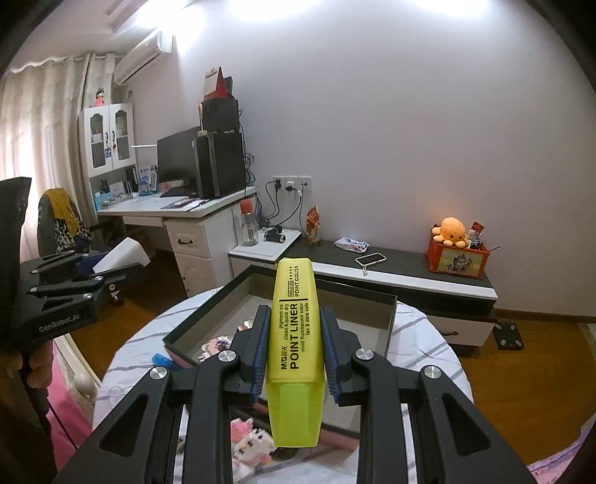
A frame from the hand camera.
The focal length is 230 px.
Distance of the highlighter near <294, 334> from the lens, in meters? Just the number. 0.098
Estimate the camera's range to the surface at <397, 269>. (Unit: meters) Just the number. 1.067
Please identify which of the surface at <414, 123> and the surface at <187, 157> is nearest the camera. surface at <414, 123>
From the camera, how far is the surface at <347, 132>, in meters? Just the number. 1.089
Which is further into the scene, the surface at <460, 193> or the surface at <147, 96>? surface at <147, 96>
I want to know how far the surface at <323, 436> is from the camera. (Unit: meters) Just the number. 0.181
